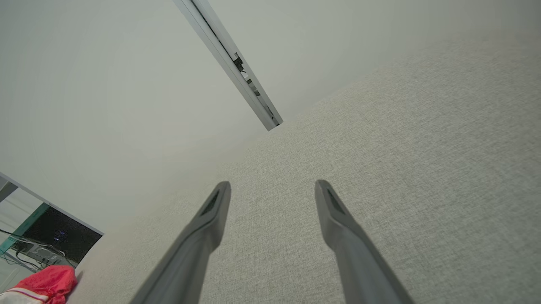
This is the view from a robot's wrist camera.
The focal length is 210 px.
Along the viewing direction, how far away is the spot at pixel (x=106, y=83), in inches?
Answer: 25 inches
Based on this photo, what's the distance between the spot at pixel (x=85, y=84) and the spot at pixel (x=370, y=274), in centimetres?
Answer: 87 centimetres
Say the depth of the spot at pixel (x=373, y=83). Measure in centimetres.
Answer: 35 centimetres
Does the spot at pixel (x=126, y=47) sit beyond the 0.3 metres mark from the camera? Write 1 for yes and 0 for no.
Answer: 1
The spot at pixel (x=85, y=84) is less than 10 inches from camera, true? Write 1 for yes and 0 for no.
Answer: 0
